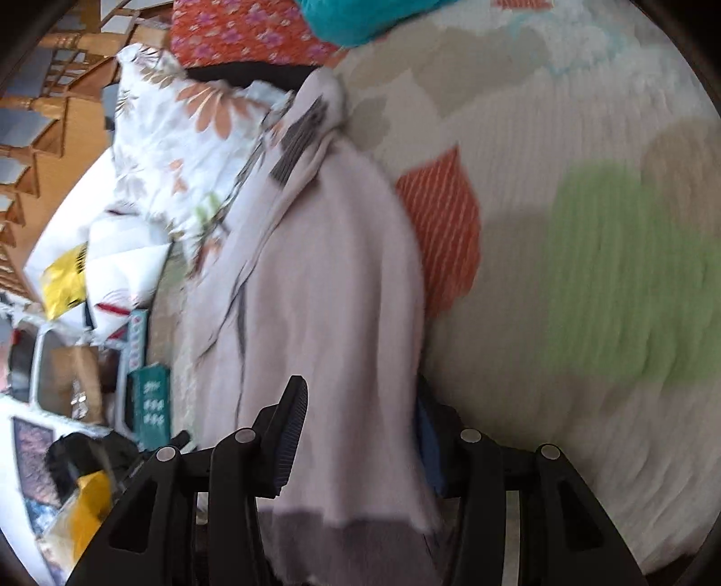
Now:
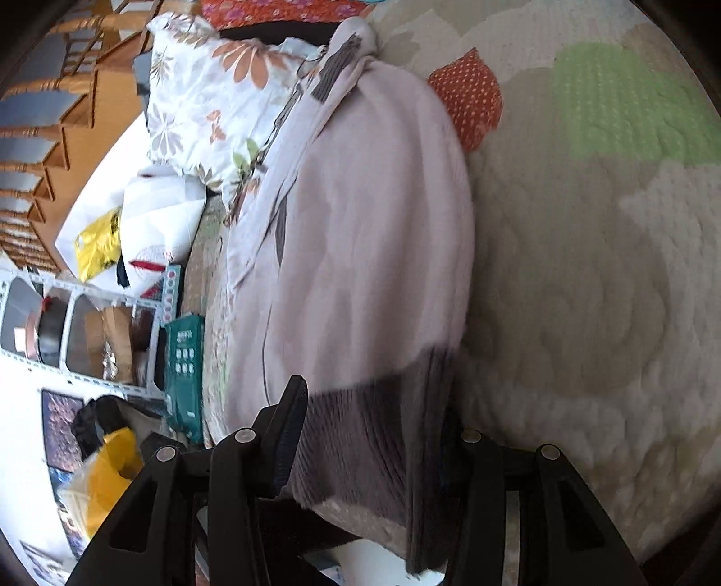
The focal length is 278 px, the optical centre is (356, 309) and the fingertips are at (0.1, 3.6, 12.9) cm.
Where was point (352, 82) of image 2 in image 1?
[312, 170]
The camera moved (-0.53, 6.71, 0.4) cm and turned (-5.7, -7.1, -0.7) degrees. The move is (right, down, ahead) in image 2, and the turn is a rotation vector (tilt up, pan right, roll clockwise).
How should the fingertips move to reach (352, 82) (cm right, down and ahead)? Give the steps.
In image 1: (312, 170)
Lens distortion: too large to triangulate
Estimated depth ≈ 17.5 cm
Right of the camera ≈ -0.4 cm
Down from the camera ≈ -19.1 cm
Offset = (right, down, depth) - fingertips = (-0.4, -19.1, 17.5) - (0.1, 3.6, 12.9) = (-0.5, -22.7, 4.6) cm
Between the fingers? no
